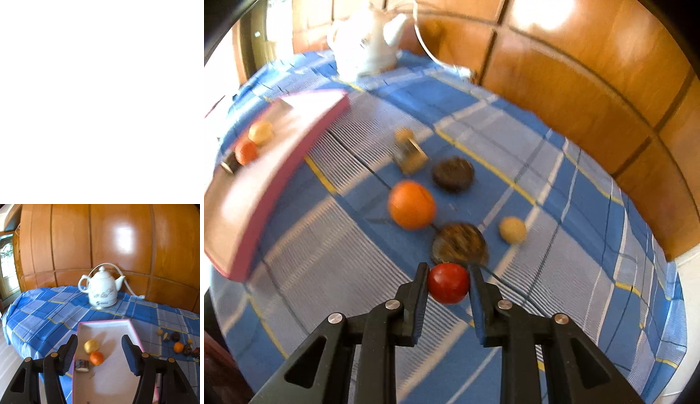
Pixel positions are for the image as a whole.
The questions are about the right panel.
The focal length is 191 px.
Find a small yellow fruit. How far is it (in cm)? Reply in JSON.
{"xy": [512, 230], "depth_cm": 18.7}
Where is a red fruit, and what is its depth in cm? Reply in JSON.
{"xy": [449, 286], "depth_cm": 10.1}
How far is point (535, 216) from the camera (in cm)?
21.6
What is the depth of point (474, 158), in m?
0.241
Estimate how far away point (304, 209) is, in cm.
16.3
